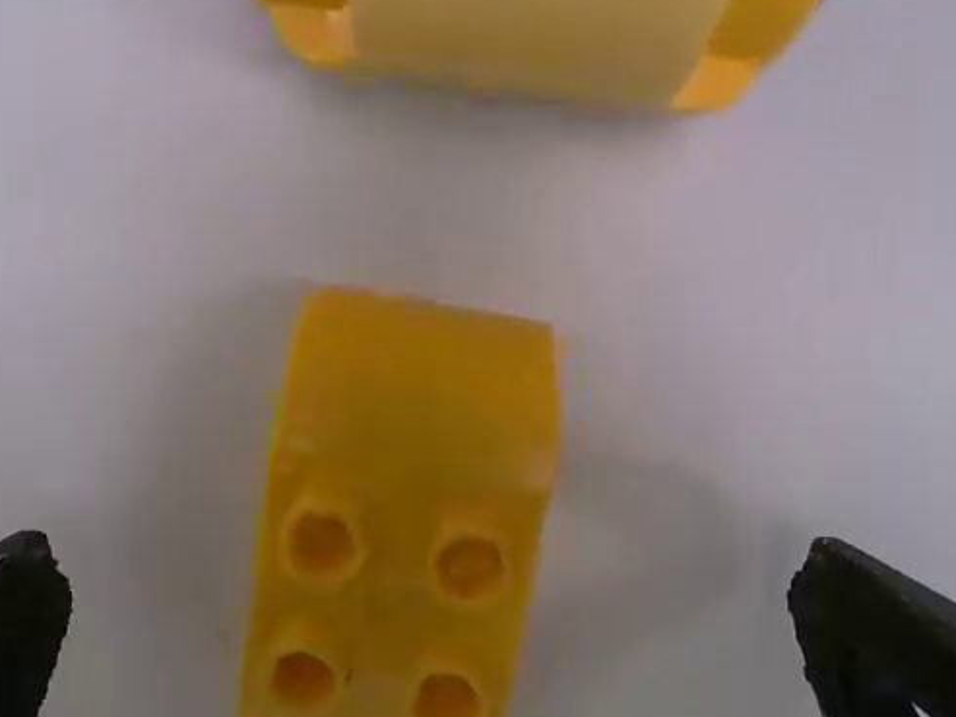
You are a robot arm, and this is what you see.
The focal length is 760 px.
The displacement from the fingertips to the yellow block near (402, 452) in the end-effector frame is three millimetres left, twenty-two millimetres up and three millimetres back.
